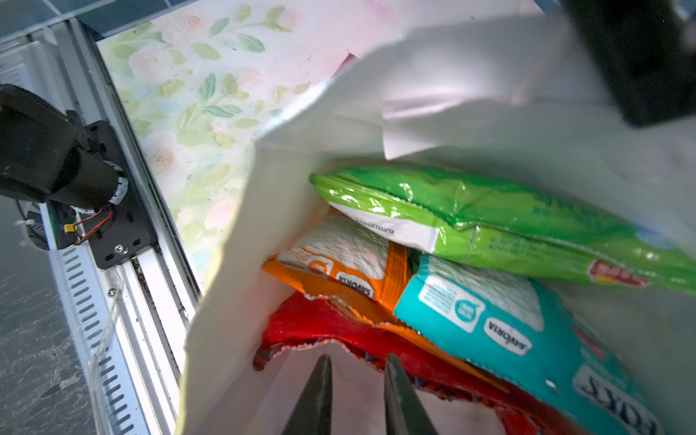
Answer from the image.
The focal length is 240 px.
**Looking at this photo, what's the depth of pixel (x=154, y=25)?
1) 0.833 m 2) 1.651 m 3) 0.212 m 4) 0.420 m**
4

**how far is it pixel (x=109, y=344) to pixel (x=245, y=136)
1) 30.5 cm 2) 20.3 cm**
1

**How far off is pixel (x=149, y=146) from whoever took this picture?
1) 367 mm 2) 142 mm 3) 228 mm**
1

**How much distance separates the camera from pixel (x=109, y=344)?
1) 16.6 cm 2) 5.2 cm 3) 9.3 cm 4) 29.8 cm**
4

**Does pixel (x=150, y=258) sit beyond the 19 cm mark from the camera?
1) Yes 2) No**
1

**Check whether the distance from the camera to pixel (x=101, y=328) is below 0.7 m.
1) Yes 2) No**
1

